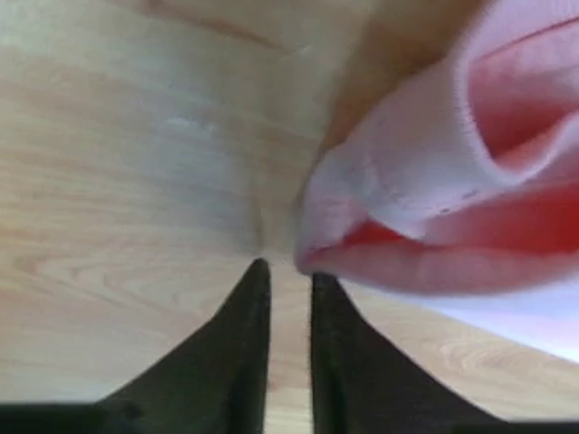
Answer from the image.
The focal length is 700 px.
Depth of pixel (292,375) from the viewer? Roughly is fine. It's roughly 22 centimeters from the lens.
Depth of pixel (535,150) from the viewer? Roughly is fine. It's roughly 11 centimeters from the lens.
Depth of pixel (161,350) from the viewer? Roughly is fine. It's roughly 20 centimeters from the lens.
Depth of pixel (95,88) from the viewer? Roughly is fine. It's roughly 11 centimeters from the lens.
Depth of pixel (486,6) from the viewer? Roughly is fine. It's roughly 9 centimeters from the lens.
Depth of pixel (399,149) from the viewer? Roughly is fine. It's roughly 11 centimeters from the lens.
